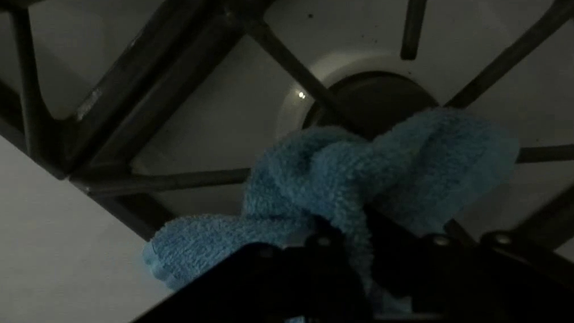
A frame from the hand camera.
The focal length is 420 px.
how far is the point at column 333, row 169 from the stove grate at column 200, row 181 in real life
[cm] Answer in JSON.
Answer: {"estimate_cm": 8.5}
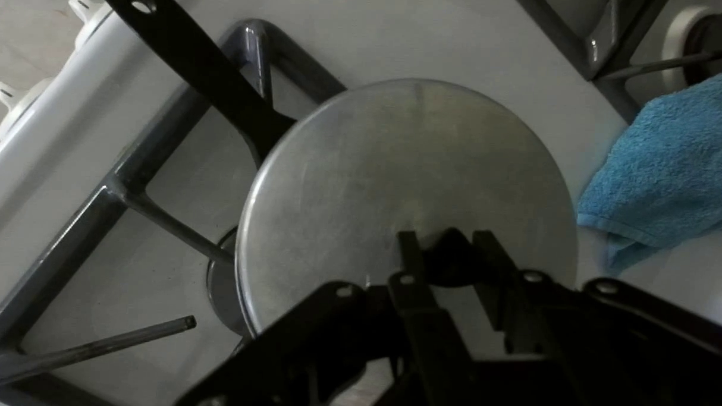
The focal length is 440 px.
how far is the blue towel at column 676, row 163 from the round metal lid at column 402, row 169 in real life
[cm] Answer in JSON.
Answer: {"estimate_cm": 27.4}
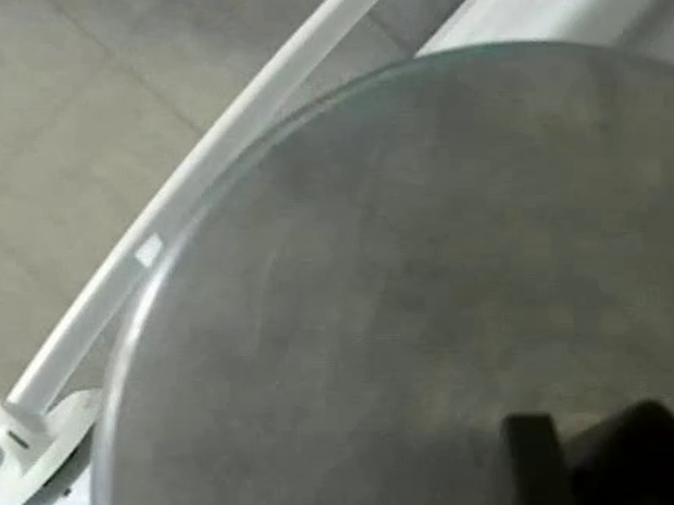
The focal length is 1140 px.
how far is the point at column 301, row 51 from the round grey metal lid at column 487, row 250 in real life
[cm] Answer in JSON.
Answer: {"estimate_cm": 32.6}
